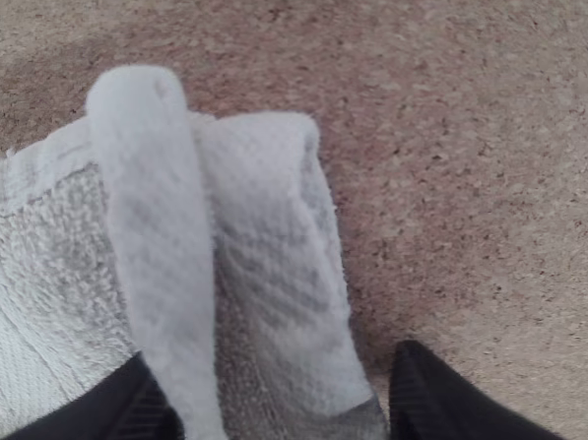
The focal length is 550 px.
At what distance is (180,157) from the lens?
82 mm

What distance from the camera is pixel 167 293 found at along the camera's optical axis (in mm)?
84

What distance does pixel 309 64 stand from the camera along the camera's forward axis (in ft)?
0.298

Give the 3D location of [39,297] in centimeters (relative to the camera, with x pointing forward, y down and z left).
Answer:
(9.5, 1.5, 5.0)

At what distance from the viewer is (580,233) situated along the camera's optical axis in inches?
3.81

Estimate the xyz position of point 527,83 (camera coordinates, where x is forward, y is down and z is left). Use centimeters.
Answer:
(9.0, -2.6, -4.4)

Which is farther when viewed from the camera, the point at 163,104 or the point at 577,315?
the point at 577,315

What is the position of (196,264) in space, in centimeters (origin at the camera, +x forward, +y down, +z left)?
(8.5, 0.7, 1.6)

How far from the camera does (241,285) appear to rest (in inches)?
3.59

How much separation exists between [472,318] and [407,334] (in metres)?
0.014

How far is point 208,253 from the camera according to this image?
86 mm

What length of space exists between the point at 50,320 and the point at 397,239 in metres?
0.070

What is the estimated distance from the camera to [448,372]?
0.248 ft

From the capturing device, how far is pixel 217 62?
9.1 centimetres

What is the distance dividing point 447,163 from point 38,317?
85mm

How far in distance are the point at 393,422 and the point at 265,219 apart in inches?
1.79

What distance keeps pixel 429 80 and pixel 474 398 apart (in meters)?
0.055

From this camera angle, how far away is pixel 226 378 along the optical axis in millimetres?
99

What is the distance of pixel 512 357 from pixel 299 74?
0.072 metres
